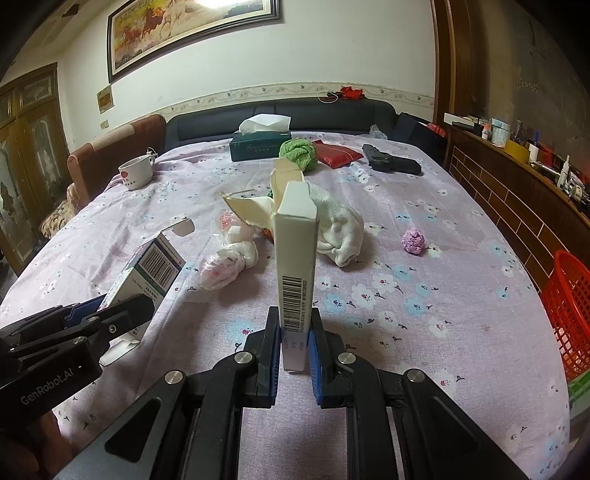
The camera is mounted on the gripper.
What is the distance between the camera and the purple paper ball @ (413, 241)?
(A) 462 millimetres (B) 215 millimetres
(B)
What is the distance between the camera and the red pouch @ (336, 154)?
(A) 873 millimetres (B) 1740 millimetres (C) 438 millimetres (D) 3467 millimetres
(C)
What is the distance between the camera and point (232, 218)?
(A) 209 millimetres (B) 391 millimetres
(A)
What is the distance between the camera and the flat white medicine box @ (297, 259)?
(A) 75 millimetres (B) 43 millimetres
(A)
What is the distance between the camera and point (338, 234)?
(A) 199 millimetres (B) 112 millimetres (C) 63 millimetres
(A)
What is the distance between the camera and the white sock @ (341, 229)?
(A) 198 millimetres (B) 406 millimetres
(A)
